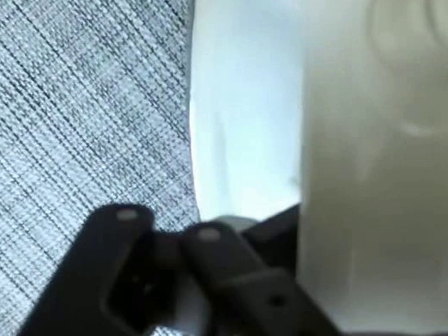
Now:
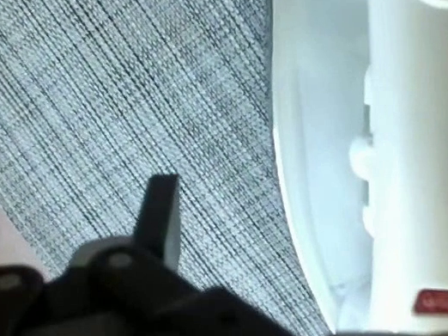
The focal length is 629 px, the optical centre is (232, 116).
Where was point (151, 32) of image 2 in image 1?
[41, 44]
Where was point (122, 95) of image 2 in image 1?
[15, 118]
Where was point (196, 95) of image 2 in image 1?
[99, 111]
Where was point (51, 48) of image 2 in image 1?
out of view
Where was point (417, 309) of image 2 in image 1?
out of view
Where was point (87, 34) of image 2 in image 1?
out of view
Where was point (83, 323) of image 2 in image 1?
on the gripper
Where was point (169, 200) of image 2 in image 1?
on the gripper
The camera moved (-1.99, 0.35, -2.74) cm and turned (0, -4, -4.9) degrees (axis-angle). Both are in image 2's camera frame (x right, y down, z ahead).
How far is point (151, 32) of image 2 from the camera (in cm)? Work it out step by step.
In image 1: (41, 44)
Lens distortion: small
With the camera's turn undone = (41, 44) rotated by (0, 4, 4.9) degrees = (95, 31)
Parallax in x = 95 − 151 = -56 px
Pixels from centre = 95 − 232 = -137 px
Depth = (focal length × move right − pixels from centre × move ahead) / parallax = (629 × (-1.99) − (-137) × (-2.74)) / (-56) = (-1251.71 − 375.38) / (-56) = -1627.09 / (-56) = 29.1 cm
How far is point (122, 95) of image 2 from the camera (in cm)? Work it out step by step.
In image 1: (15, 118)
Lens distortion: small
With the camera's turn undone = (15, 118) rotated by (0, 4, 4.9) degrees = (64, 102)
Parallax in x = 64 − 122 = -58 px
Pixels from centre = 64 − 232 = -168 px
Depth = (focal length × move right − pixels from centre × move ahead) / parallax = (629 × (-1.99) − (-168) × (-2.74)) / (-58) = (-1251.71 − 460.32) / (-58) = -1712.03 / (-58) = 29.5 cm
